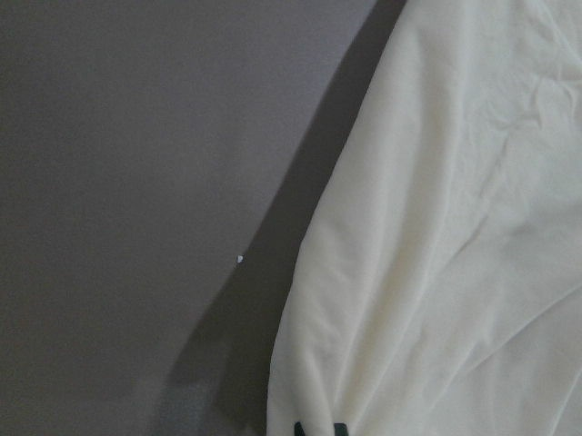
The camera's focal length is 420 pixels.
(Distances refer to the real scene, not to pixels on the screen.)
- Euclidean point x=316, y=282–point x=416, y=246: 51 mm
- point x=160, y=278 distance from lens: 153 mm
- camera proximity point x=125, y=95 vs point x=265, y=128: point x=125, y=95
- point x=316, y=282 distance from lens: 159 mm
